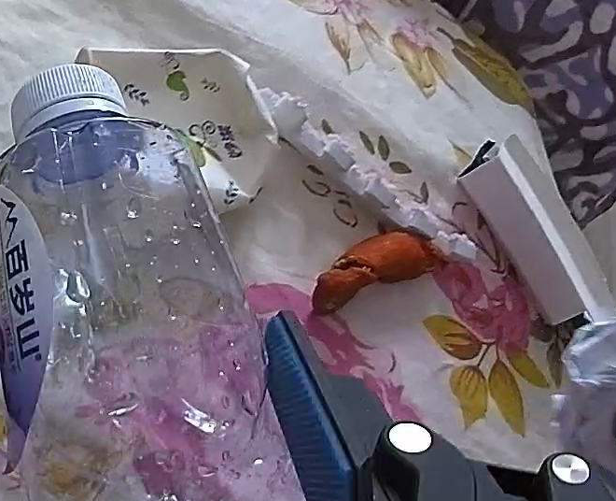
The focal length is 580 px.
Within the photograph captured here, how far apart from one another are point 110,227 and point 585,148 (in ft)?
1.713

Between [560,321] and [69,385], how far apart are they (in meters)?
0.294

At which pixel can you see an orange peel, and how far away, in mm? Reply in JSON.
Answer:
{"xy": [378, 268], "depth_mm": 265}

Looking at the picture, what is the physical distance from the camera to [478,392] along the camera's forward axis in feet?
0.952

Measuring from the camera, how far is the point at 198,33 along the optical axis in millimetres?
291

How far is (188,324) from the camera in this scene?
109mm

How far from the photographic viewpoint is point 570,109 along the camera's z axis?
0.503m

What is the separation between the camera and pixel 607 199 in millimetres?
530

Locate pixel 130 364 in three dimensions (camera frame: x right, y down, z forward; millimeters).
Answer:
(-32, 21, 100)

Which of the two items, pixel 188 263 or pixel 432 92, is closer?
pixel 188 263

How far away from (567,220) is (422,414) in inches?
5.72

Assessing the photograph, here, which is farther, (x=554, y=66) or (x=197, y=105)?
(x=554, y=66)

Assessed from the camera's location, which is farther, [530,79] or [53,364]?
[530,79]

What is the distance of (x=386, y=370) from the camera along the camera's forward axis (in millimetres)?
269

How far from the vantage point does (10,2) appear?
25.5 cm

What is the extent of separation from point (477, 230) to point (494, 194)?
0.089 feet

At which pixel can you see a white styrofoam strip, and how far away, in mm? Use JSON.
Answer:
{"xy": [359, 165], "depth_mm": 310}

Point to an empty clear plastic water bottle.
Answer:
(145, 362)

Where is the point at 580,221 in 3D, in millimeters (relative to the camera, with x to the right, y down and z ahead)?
(277, -21, 530)

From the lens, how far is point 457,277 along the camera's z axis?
314mm
